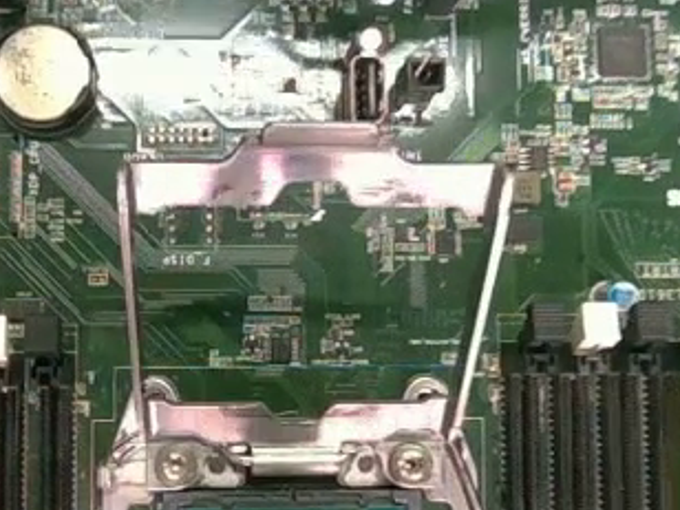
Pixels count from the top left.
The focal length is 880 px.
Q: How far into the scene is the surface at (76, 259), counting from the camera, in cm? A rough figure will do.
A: I'd estimate 18 cm.
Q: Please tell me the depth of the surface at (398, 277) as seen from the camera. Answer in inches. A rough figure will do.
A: Close to 7 in.
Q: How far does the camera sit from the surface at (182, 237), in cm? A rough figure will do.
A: Roughly 18 cm.
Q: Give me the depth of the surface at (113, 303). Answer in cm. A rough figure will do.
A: The depth is 18 cm.
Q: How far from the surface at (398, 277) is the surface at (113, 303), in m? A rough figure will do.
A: My estimate is 0.06 m.
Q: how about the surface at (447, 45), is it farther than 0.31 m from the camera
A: Nope.
